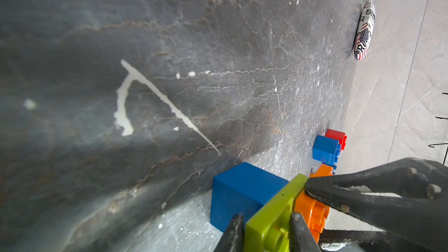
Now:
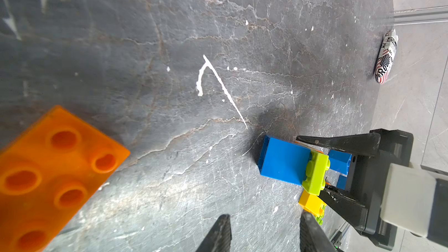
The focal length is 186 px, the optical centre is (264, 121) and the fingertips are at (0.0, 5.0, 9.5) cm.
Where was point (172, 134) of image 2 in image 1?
[75, 219]
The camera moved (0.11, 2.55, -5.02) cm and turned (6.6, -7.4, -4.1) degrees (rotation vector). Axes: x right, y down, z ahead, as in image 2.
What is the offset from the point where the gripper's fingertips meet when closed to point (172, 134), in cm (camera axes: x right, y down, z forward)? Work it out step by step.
In image 1: (75, 219)
Lens distortion: small
Without the rotation = (75, 219) rotated by (-6.6, 7.4, 4.1) degrees = (102, 222)
Parallax in y = 222 − 134 = 88 px
Pixels from centre = 222 − 121 = 101 px
Depth = (focal length × move down − pixels from centre × move ahead) / parallax = (186 × 2.55 − 101 × (-5.02)) / 88 = (474.3 − (-507.02)) / 88 = 981.32 / 88 = 11.2 cm
Right of the camera = (x − centre x) × depth / focal length = (172 − 264) × 11.2 / 186 = -5.5 cm
Down from the camera = (y − centre y) × depth / focal length = (134 − 121) × 11.2 / 186 = 0.8 cm
Offset = (right, down, depth) − fingertips = (-5.5, 0.8, 11.2) − (0.0, 5.0, 9.5) = (-5.5, -4.2, 1.7) cm
Between the fingers? no
